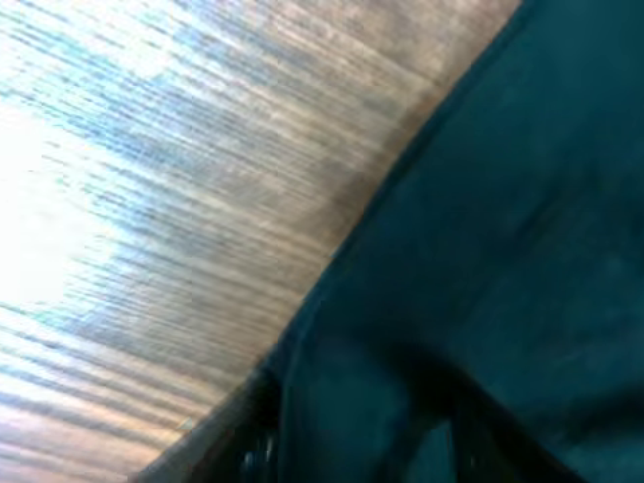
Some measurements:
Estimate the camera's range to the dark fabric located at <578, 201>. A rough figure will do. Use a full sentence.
In this image, the depth of the dark fabric located at <578, 201> is roughly 8 cm.
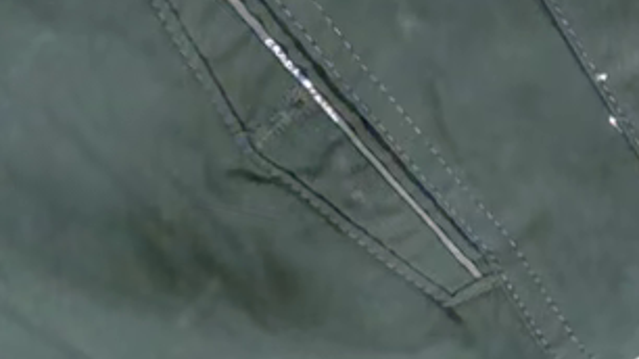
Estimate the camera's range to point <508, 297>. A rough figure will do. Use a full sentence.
In this image, the depth of point <508, 297> is roughly 19 cm.
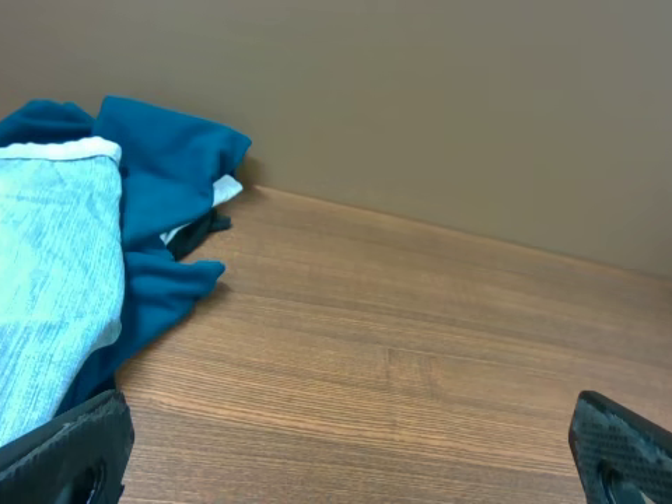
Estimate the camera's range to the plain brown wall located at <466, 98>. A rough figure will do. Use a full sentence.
In this image, the depth of the plain brown wall located at <466, 98> is roughly 54 cm.
